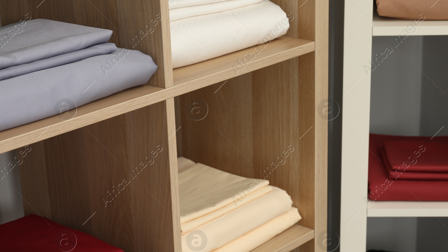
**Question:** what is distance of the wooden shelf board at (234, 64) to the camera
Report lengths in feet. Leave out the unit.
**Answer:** 5.0

